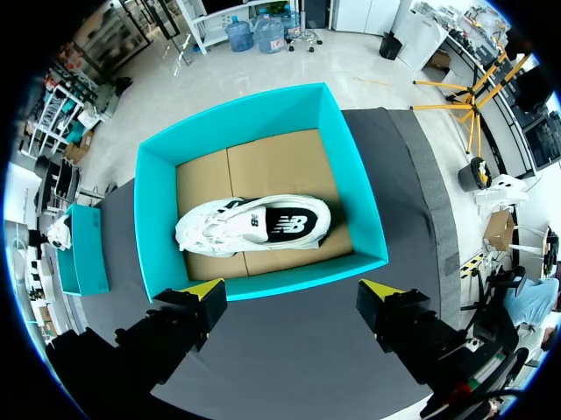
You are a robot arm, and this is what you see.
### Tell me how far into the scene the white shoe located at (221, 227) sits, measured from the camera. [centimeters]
approximately 27.1 centimeters

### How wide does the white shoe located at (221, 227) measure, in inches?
approximately 3.0 inches

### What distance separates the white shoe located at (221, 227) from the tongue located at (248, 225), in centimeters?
approximately 4.8 centimeters

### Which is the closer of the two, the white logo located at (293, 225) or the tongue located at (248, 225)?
the tongue

